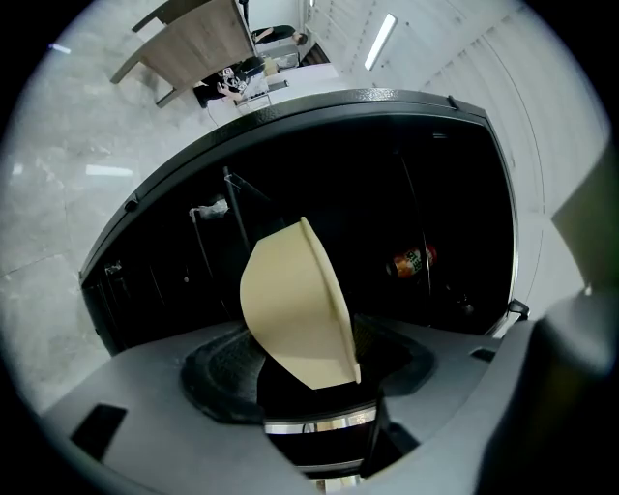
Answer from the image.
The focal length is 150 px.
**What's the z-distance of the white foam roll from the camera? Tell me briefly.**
I'd need a view that shows the white foam roll, and this one doesn't.

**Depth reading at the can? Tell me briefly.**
Roughly 0.274 m.

